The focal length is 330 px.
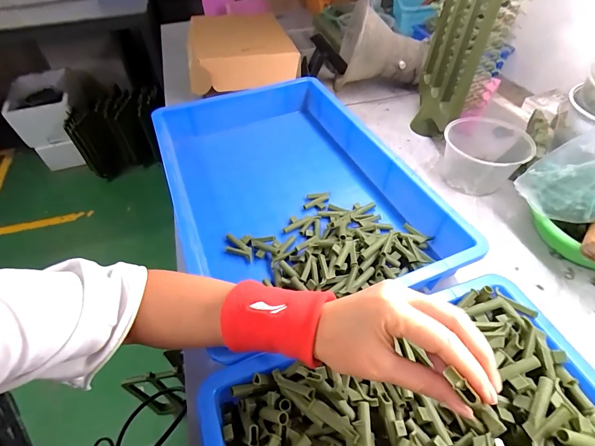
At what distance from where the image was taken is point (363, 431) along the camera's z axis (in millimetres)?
285

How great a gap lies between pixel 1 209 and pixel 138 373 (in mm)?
1762

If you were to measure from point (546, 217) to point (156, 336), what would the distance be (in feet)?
1.772

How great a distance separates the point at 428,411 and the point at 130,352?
2.436 feet

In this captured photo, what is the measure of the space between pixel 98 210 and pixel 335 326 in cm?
199.6

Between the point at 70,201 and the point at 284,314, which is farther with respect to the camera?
the point at 70,201

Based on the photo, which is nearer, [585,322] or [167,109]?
[585,322]

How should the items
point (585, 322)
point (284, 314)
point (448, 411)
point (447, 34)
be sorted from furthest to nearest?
point (447, 34) → point (585, 322) → point (448, 411) → point (284, 314)

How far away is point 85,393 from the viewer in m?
0.750

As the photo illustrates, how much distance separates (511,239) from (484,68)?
0.291 meters

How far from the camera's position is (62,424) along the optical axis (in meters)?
0.719

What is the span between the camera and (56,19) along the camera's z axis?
159.2 centimetres

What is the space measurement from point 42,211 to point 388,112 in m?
2.030

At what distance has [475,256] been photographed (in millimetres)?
419

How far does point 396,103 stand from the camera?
832 millimetres

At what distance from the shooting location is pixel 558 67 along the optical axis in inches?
32.76

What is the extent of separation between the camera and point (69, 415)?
730mm

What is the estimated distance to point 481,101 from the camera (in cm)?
60.3

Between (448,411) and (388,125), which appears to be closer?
(448,411)

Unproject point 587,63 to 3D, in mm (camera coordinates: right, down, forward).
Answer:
(707, -391, 801)

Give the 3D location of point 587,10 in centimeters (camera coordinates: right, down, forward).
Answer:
(65.4, -47.9, 73.8)

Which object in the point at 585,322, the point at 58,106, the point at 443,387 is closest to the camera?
the point at 443,387

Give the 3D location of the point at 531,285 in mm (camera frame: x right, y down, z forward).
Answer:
(338, 91, 474)
